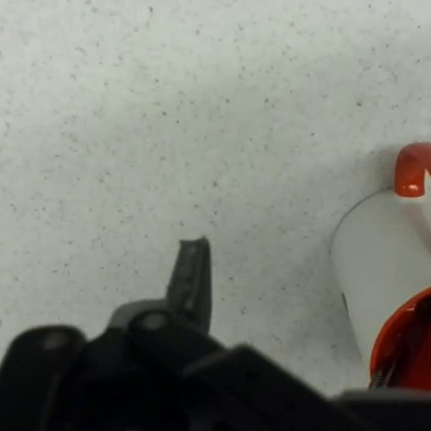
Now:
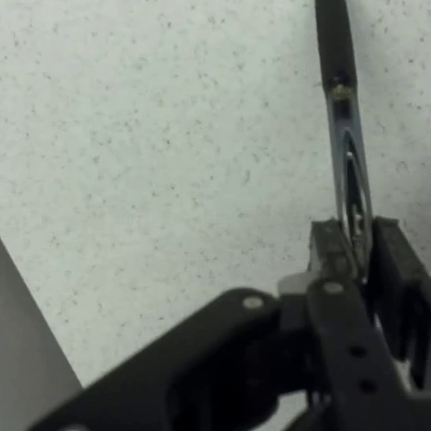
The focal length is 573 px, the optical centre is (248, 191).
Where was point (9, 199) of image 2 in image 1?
out of view
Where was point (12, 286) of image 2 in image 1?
out of view
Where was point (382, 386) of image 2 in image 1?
on the gripper
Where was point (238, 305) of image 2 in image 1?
on the gripper
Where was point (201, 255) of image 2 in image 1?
out of view
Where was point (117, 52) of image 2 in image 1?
out of view
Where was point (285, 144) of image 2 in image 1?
[29, 305]
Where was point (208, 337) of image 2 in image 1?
on the gripper
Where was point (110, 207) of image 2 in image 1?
out of view
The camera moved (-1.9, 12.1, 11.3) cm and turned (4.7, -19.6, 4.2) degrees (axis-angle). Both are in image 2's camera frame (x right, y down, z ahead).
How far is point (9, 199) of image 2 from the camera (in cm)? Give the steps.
Match in image 1: out of view, so can't triangulate
Depth by eye ≈ 28.8 cm
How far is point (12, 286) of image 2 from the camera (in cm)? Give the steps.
Match in image 1: out of view, so can't triangulate
Depth by eye ≈ 36.8 cm
